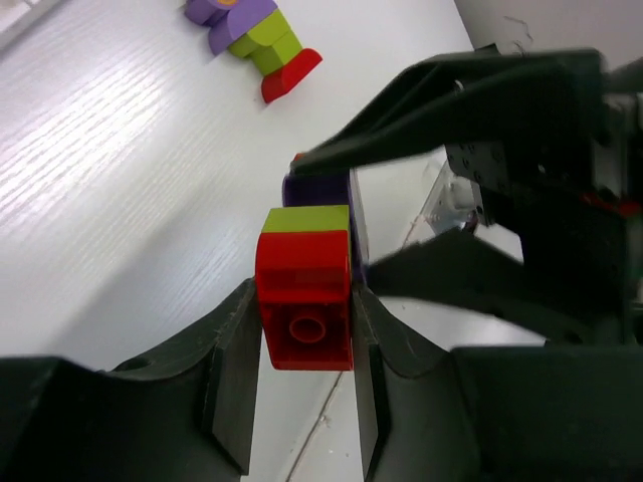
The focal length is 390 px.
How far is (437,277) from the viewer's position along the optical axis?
19.1cm

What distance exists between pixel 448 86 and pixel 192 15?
0.24 m

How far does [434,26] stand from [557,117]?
0.55 m

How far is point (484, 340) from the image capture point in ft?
2.08

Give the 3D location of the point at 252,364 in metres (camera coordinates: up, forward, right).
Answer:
(-0.036, 0.117, -0.022)

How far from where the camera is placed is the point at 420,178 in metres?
0.53

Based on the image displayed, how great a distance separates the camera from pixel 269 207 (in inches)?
14.17

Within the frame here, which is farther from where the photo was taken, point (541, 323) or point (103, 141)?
point (103, 141)

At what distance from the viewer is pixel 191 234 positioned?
307 millimetres

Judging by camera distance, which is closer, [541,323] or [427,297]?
[541,323]

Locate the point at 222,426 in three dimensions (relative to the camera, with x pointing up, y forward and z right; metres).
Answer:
(-0.039, 0.082, -0.022)

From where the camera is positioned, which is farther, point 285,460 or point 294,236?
point 285,460

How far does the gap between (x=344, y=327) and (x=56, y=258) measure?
8.08 inches

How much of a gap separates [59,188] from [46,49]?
0.287 feet

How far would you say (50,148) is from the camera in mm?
245

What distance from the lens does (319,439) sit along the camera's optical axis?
38.6 cm

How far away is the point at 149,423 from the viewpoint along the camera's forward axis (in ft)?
0.17

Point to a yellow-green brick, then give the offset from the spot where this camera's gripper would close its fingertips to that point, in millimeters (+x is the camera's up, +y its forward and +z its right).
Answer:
(307,220), offset (26, -2, 0)
